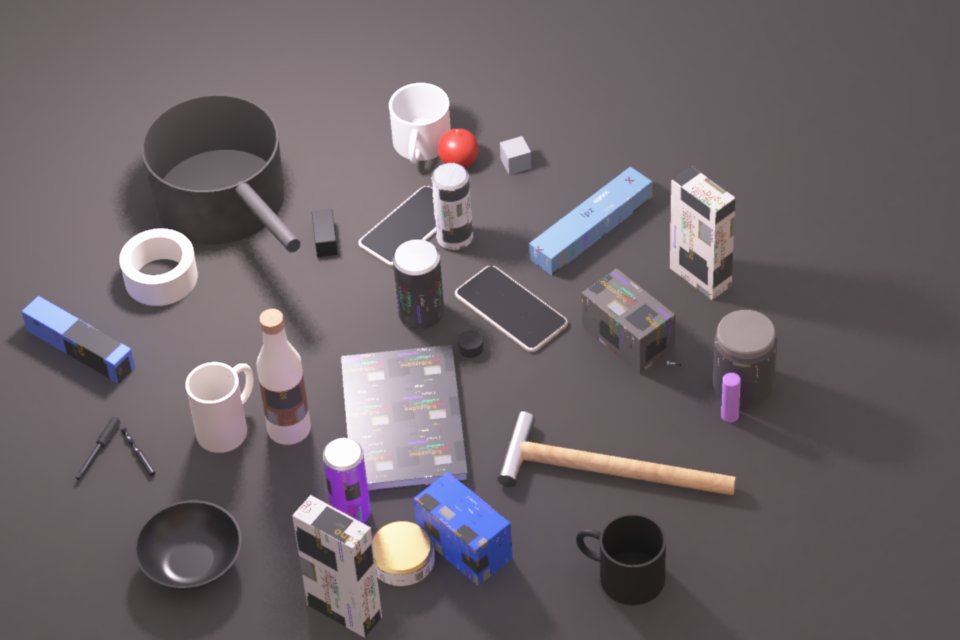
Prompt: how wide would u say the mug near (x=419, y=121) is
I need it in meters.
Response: About 0.09 metres

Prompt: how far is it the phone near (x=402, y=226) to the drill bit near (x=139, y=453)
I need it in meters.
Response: About 0.54 metres

